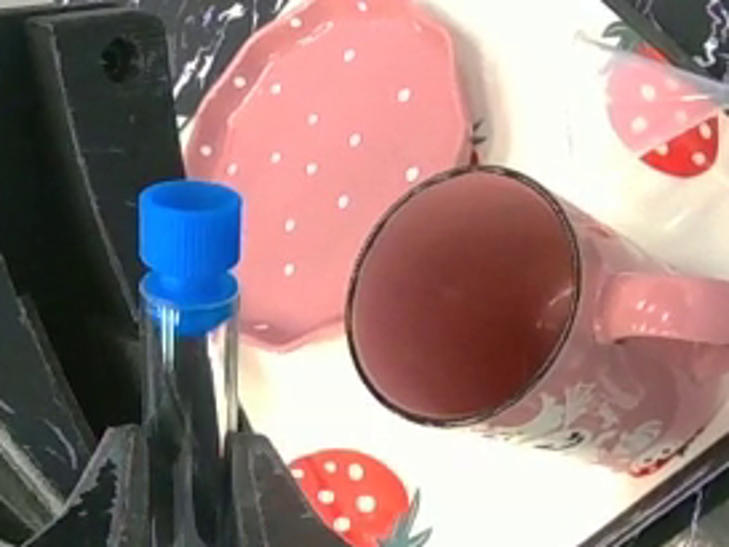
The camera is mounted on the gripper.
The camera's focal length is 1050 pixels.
Operator: closer to camera: pixel (596, 417) or pixel (169, 238)? Tell me briefly.
Robot: The closer one is pixel (169, 238).
Operator: What is the depth value of pixel (586, 228)? Tell me briefly.
Robot: Looks like 331 millimetres.
Operator: Which one's further back, pixel (596, 505) or pixel (70, 92)? Tell me briefly.
Robot: It would be pixel (596, 505).
Operator: how far is pixel (596, 505) from pixel (169, 238) in real life
Tell me briefly.
Robot: Somewhere around 325 millimetres.
Operator: Please verify whether the lens is less than 300 millimetres from pixel (636, 118). (yes/no)
Robot: No
Operator: From the camera, how far is pixel (81, 78)? Tell me briefly.
Robot: I'd say 168 millimetres.
Operator: How far is it from pixel (70, 92) over to pixel (81, 78)? Tell me briefly.
Robot: It comes to 3 millimetres.
